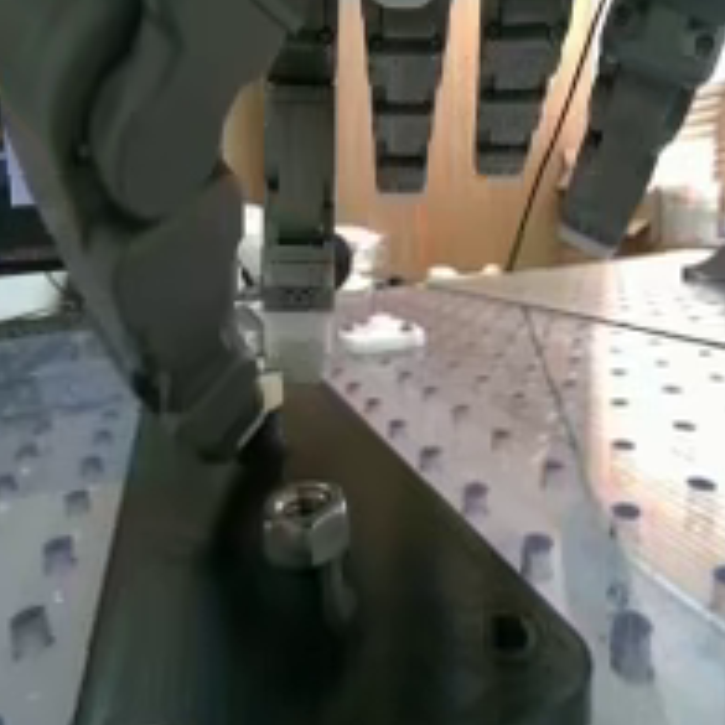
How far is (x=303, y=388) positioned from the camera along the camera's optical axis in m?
0.193

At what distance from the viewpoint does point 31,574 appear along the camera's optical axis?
11.4 centimetres

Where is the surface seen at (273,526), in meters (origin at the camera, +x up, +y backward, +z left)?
(-0.019, -0.077, 0.013)

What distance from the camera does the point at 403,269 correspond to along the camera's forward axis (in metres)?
2.819

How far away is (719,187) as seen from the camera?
258.8 centimetres

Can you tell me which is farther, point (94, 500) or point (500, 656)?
point (94, 500)

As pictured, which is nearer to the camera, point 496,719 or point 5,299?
point 496,719

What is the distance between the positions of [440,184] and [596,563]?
2.897m

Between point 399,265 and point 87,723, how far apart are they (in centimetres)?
278.7

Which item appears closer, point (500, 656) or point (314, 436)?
point (500, 656)

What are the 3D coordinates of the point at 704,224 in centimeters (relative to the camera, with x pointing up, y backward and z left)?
(54.7, -261.6, -180.2)

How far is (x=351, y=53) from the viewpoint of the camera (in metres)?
2.564

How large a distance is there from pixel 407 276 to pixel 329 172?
8.974 ft

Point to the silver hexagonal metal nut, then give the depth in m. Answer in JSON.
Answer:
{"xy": [306, 526], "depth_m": 0.075}

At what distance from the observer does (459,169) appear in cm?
289.7

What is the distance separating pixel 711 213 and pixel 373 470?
3134mm

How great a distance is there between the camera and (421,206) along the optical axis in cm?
282.6

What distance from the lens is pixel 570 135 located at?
3.144 meters
